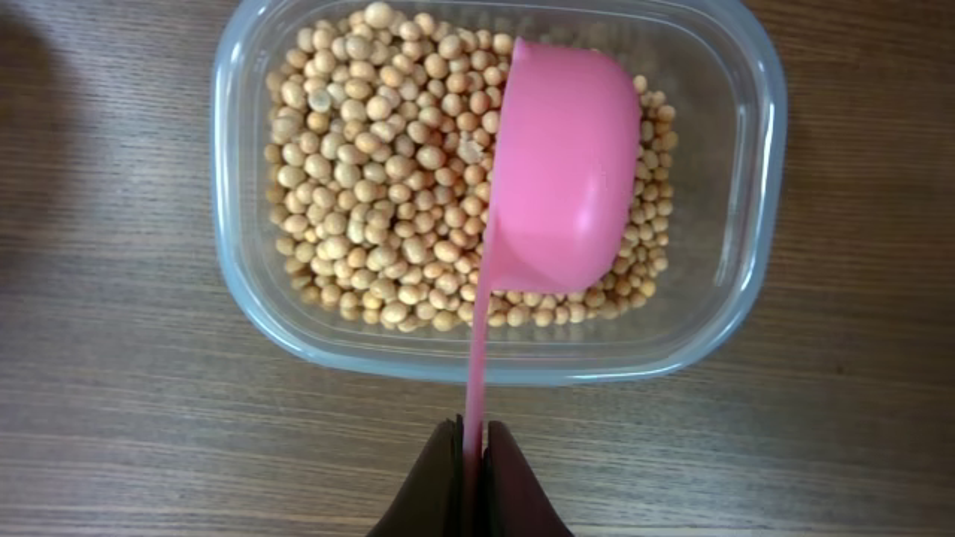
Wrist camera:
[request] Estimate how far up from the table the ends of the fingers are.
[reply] Approximately 4.8 inches.
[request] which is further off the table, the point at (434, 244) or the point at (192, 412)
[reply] The point at (434, 244).
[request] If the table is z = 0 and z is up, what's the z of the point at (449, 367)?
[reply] Approximately 2.9 inches.
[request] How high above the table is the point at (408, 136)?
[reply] Approximately 2.4 inches.
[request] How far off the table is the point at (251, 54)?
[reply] Approximately 2.8 inches.
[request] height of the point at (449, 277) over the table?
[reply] Approximately 2.4 inches.
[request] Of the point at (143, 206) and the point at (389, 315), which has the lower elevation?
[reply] The point at (143, 206).
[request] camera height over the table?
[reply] Approximately 8.3 inches.
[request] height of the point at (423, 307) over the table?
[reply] Approximately 2.4 inches.
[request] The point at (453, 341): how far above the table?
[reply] Approximately 2.5 inches.
